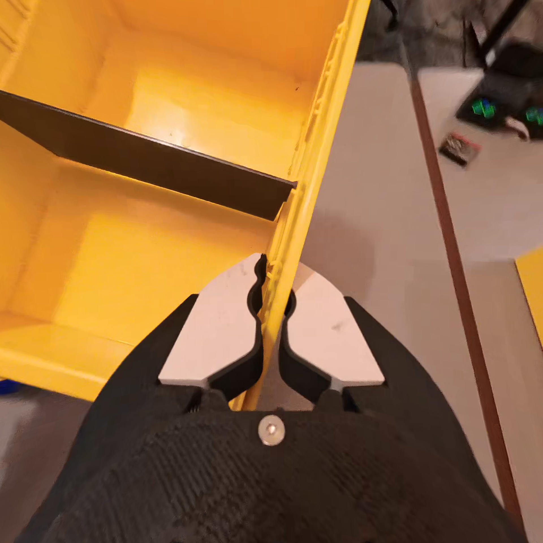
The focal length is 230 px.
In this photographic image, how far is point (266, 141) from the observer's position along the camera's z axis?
0.194 metres

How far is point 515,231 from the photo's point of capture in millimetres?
337

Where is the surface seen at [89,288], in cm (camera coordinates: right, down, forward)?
(-14.6, 1.4, 18.3)

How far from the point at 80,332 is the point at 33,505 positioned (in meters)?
0.214

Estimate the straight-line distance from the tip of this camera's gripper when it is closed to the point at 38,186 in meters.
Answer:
0.191

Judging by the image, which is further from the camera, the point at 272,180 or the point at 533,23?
the point at 533,23

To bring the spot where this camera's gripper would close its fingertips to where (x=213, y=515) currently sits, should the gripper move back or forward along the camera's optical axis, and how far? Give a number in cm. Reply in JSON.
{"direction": "back", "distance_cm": 10.5}

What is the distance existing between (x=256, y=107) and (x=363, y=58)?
1.948m

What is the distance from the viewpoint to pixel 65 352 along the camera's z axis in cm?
14.9

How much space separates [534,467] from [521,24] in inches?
117.42

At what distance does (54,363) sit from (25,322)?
0.067 metres

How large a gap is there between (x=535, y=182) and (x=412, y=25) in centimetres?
216.8

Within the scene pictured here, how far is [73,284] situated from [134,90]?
169 millimetres

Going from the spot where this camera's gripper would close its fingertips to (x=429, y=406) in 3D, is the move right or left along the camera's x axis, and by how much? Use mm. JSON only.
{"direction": "right", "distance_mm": 40}

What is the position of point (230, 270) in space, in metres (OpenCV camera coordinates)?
(-0.020, 0.000, 0.110)

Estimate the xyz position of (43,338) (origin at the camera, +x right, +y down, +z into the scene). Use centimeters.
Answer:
(-15.8, 4.6, 15.8)

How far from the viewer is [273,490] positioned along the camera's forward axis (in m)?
0.042

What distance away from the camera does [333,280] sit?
1.005 feet

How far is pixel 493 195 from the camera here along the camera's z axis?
35.7cm

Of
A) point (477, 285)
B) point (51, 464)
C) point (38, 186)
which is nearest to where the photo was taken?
point (38, 186)

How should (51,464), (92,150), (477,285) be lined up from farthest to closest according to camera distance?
(477,285) → (51,464) → (92,150)

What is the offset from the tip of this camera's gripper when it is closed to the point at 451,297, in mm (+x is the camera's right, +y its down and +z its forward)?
(239, 42, 159)

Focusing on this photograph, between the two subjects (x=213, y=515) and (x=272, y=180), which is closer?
(x=213, y=515)

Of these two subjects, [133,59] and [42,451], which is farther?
[42,451]

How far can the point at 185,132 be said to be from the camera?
192 mm

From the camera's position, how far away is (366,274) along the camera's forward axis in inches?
12.19

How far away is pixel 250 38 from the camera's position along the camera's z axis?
181mm
